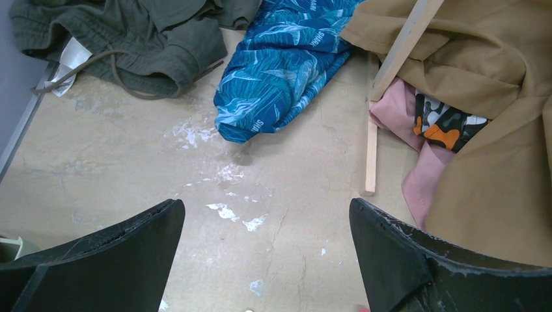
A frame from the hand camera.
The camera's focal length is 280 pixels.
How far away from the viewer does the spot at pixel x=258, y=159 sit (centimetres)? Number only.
36.7
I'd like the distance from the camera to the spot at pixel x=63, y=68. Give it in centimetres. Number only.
39.9
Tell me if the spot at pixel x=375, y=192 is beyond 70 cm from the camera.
Nope
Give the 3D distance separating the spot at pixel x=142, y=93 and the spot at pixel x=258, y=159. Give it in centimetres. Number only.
19.6
